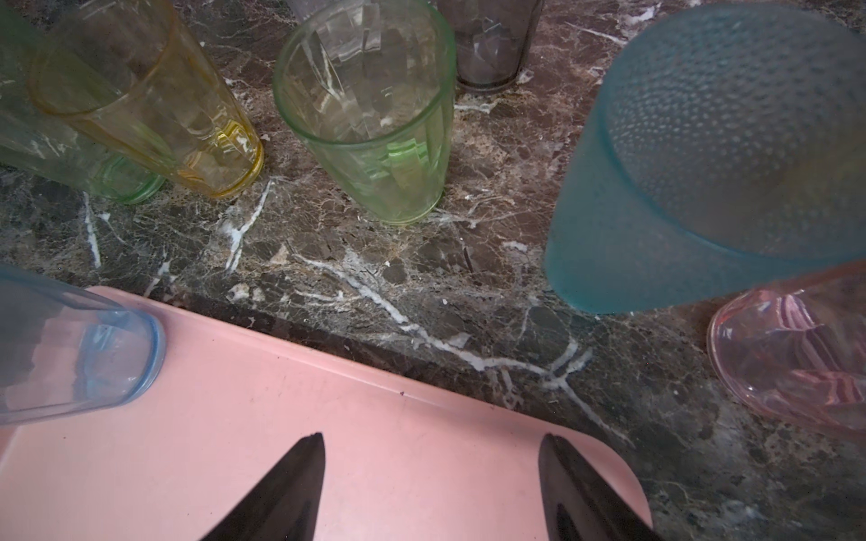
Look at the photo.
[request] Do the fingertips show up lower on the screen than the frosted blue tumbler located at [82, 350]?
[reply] yes
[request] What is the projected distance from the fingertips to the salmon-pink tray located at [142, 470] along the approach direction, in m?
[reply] 0.06 metres
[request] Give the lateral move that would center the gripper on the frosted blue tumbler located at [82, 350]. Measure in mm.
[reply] left 179 millimetres
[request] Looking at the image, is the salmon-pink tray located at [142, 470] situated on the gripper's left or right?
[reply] left
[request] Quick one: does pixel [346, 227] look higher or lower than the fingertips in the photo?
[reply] higher
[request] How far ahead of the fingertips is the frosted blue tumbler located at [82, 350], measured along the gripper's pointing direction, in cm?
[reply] 7 centimetres
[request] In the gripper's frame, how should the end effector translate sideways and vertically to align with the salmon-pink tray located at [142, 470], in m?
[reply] left 0.17 metres, then down 0.09 metres
